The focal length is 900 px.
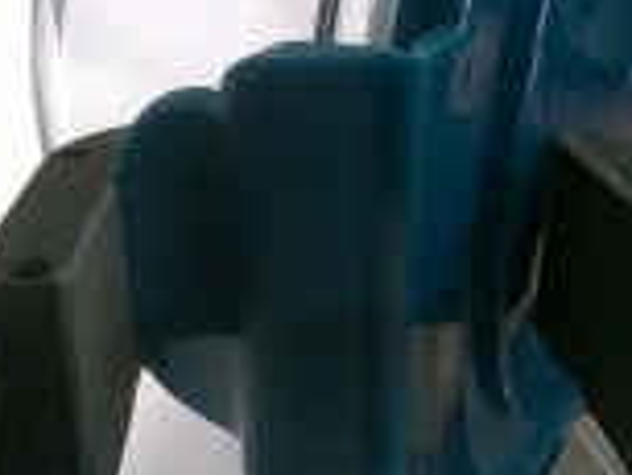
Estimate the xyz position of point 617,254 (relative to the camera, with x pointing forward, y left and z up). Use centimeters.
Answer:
(9.5, -3.1, -0.2)

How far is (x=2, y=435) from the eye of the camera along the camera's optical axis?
0.252ft

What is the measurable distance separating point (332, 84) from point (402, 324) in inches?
0.99

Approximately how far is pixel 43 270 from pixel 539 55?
0.06 m

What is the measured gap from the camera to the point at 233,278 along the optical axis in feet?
0.32

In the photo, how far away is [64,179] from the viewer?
95mm

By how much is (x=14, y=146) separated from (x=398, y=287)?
19.3 centimetres

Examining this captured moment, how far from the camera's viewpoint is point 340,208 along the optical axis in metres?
0.09

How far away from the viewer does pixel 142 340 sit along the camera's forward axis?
4.01 inches

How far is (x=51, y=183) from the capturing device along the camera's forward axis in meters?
0.09

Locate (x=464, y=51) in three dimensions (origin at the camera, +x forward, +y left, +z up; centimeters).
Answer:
(8.8, -1.5, 1.8)

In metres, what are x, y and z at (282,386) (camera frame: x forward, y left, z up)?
(0.097, 0.004, -0.016)

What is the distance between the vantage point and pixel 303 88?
85 mm

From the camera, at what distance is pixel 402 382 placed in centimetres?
9.3

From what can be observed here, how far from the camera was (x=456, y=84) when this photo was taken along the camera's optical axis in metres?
0.09

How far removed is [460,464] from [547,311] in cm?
2.2

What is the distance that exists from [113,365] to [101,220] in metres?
0.01

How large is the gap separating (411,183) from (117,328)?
0.111ft
